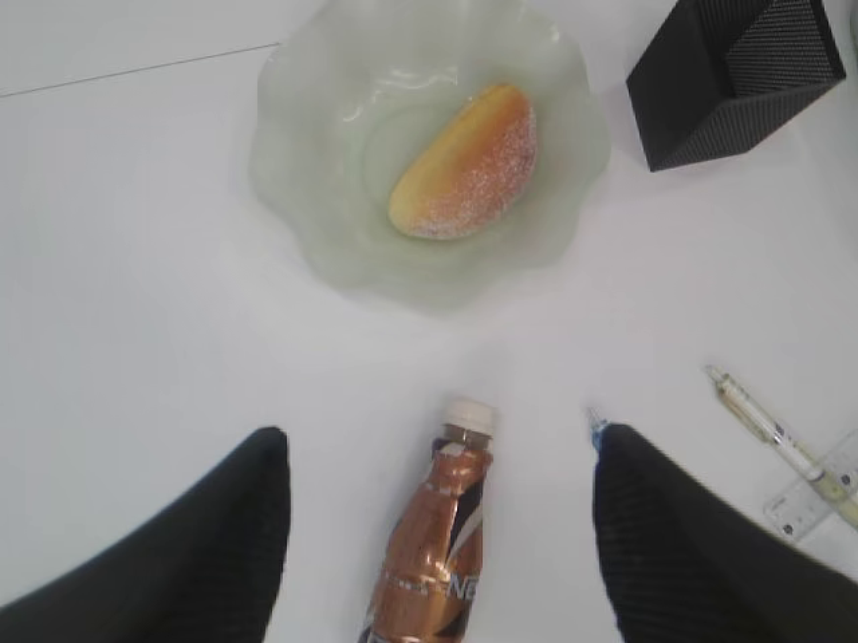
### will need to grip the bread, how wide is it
2.4in

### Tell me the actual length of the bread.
4.3in

